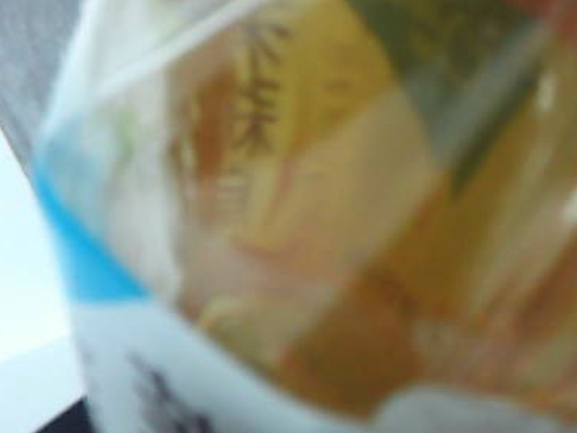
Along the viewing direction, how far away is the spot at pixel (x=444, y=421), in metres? about 0.111 m
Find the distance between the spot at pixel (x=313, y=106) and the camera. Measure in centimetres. about 22.2 cm
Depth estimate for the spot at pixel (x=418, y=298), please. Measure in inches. about 7.9 in
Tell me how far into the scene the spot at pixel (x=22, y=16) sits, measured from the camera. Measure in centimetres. about 63.6 cm
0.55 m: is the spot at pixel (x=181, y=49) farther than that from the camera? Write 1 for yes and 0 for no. 0
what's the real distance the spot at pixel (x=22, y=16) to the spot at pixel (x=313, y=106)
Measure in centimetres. about 49.9 cm
